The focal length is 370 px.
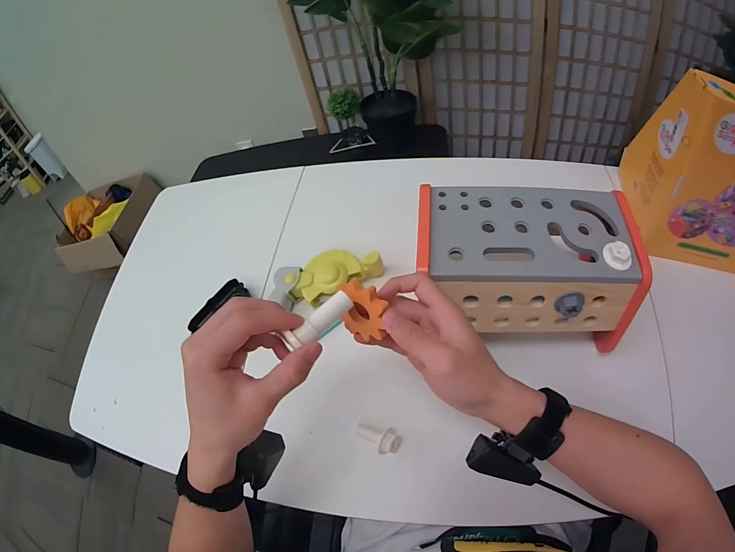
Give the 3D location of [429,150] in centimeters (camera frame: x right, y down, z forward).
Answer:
(21.5, -44.3, 123.1)

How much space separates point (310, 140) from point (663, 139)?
1276 millimetres

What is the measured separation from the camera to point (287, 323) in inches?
10.17

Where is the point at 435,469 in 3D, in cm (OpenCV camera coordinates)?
(8.0, 22.8, 38.9)

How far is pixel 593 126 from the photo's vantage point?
1.11 metres

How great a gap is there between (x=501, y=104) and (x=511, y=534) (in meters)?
1.25

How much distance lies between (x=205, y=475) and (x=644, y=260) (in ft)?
1.48

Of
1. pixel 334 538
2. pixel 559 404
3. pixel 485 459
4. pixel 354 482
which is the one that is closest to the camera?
pixel 559 404

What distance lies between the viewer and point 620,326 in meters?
0.35

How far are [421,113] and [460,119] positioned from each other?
14.5 cm

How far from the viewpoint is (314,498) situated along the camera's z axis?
401 millimetres

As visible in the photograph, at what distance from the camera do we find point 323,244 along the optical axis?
2.011 ft

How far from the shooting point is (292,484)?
41.3cm

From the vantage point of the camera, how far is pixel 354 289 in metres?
0.29

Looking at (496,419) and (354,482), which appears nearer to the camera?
(496,419)

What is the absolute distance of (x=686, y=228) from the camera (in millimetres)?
395

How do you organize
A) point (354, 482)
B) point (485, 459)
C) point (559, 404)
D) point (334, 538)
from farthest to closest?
point (334, 538)
point (354, 482)
point (485, 459)
point (559, 404)

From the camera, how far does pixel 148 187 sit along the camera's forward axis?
64.28 inches

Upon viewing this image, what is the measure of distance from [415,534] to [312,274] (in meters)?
0.38

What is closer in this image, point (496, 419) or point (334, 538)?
point (496, 419)

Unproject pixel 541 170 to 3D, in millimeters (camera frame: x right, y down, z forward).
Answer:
(326, -204, 621)

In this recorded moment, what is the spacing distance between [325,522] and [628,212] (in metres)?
0.68
